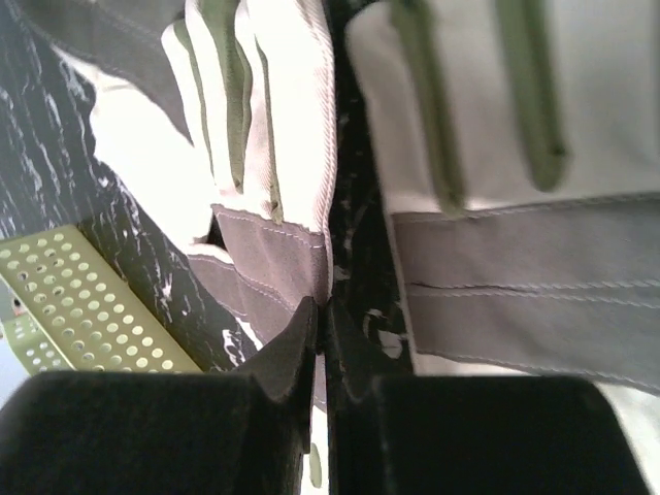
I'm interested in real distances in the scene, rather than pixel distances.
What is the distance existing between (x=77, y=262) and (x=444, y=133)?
388mm

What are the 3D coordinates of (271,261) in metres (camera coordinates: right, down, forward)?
(-0.026, 0.004, 0.179)

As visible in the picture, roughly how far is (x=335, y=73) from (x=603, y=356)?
0.517ft

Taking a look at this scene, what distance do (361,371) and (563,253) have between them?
10.6 cm

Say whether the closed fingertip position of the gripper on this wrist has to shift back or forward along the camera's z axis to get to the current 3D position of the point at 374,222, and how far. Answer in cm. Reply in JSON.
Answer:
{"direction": "forward", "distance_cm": 4.6}

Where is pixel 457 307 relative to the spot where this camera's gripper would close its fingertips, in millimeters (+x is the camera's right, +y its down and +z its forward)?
(58, 5, 29)

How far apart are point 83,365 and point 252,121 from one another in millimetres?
284

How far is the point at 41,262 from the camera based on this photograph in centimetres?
38.2

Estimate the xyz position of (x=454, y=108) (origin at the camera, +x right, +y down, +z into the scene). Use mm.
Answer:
(44, -51, 144)

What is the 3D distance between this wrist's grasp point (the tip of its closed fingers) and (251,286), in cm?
7.9

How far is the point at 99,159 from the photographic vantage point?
0.334 m

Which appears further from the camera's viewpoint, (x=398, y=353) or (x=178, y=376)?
(x=398, y=353)

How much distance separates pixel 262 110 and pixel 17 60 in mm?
335

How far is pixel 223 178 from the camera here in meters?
0.205

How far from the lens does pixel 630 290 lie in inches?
5.54

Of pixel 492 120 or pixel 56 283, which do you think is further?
pixel 56 283

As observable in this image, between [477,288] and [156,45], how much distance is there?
0.700 ft

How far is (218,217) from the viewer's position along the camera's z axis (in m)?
0.231

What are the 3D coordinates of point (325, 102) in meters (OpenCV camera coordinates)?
(-0.002, -0.046, 0.125)

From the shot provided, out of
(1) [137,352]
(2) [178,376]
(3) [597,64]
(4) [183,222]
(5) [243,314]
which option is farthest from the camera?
(1) [137,352]

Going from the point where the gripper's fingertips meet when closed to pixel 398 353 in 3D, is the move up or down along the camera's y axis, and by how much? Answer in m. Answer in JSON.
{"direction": "down", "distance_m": 0.036}

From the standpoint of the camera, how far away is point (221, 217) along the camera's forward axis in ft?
0.739

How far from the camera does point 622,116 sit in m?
0.122

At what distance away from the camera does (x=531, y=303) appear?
161mm

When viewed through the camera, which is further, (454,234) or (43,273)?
(43,273)

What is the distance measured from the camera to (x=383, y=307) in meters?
0.214

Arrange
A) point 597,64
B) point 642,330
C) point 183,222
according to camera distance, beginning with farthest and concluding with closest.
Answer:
1. point 183,222
2. point 642,330
3. point 597,64
